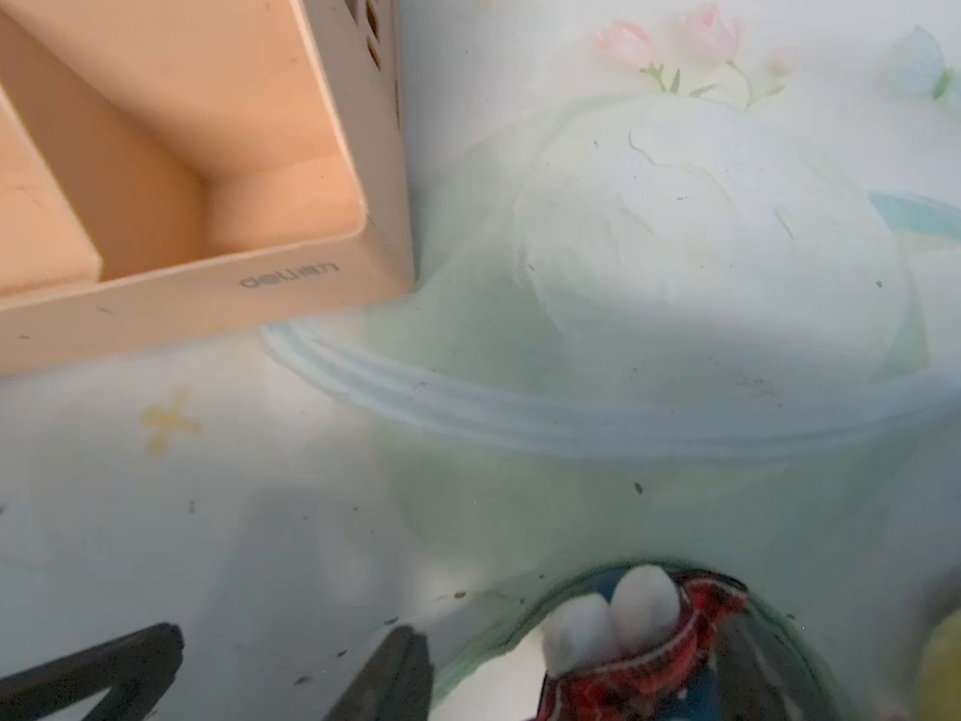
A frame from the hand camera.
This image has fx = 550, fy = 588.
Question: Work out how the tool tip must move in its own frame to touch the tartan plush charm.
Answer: The move is 1.1 cm right, 3.8 cm down and 1.5 cm forward.

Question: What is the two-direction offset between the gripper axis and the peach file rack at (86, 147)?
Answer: In the tool frame, pointing the fingers straight at the peach file rack at (86, 147) calls for a shift of 13.8 cm left and 6.1 cm up.

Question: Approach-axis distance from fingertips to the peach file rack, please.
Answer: It's 10.0 cm.

